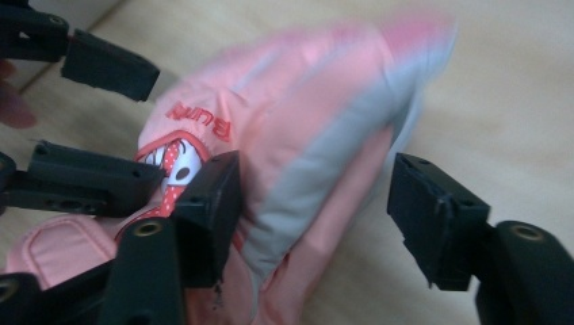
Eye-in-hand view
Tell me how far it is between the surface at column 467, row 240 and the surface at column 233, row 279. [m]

~0.065 metres

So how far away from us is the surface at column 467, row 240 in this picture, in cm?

~6.9 centimetres

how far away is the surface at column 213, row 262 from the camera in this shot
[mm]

~71 millimetres

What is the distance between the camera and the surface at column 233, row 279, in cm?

~9.0 centimetres

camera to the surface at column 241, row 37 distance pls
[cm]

~21.1 centimetres

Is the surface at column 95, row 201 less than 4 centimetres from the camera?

no

